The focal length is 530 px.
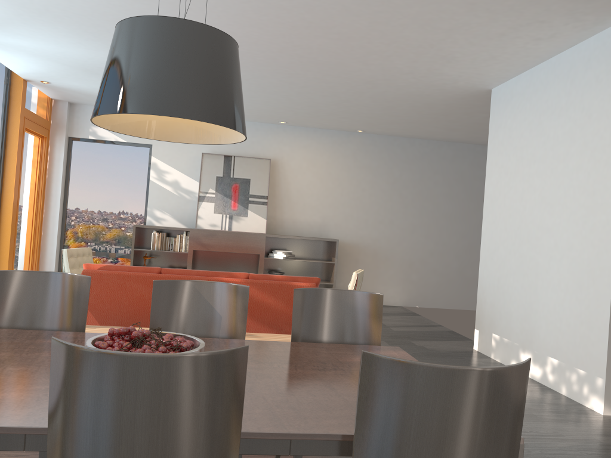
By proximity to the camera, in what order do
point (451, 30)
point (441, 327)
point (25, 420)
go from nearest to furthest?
point (25, 420) → point (451, 30) → point (441, 327)

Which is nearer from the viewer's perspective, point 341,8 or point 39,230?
point 341,8

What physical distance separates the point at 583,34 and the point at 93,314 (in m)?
4.88

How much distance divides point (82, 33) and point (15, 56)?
5.28 feet

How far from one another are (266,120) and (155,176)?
2.17 m

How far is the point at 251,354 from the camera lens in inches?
90.7

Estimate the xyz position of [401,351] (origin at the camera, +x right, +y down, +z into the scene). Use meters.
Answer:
(0.47, 0.62, 2.59)

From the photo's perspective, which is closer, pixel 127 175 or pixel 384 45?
pixel 384 45

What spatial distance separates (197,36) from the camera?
70.5 inches

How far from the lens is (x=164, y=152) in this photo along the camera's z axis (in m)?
9.27

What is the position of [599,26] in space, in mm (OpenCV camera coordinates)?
(2446, -1648, 4405)

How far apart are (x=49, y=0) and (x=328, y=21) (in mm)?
2489

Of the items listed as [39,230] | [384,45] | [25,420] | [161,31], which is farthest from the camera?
[39,230]

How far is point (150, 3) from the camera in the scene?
4.63m

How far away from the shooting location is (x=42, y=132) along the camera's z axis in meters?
8.52

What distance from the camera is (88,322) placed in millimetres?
4534

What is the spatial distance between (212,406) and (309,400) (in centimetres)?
55

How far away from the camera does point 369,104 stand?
25.0ft

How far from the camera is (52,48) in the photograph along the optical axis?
6.10 m

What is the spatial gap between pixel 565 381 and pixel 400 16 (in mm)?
3476

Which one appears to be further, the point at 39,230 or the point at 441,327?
the point at 39,230

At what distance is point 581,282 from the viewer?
14.8ft

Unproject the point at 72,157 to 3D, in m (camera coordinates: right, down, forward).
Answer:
(-4.02, -1.15, 9.13)
